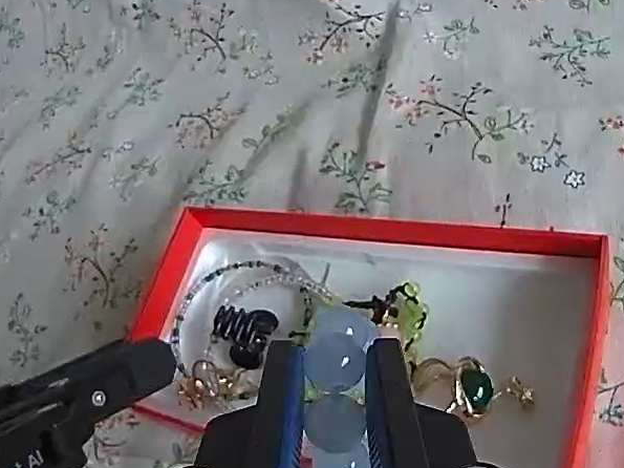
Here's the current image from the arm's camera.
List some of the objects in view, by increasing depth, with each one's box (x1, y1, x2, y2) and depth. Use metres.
- gold green gem jewelry: [411, 356, 536, 423]; 0.197 m
- black spiral hair tie: [212, 305, 279, 370]; 0.248 m
- silver bracelet: [167, 258, 329, 376]; 0.268 m

